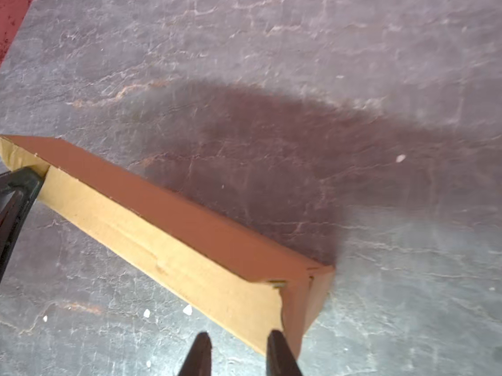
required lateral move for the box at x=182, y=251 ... Left.
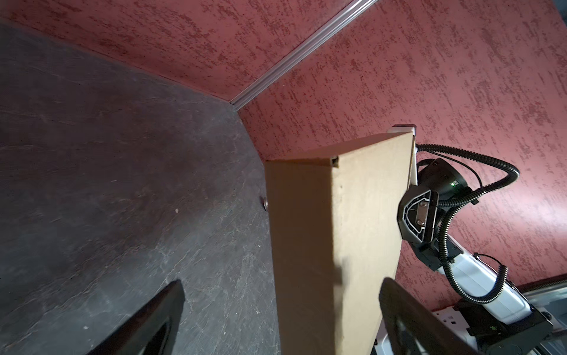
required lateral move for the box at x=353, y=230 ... Right.
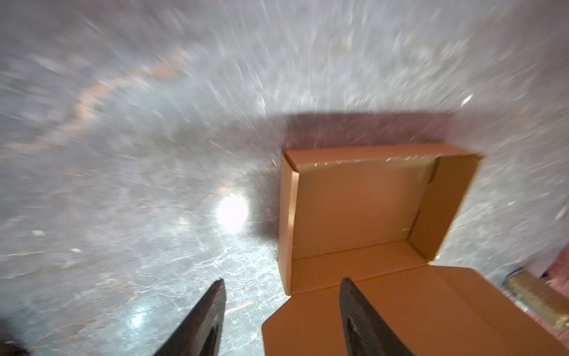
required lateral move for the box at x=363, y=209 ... Right.
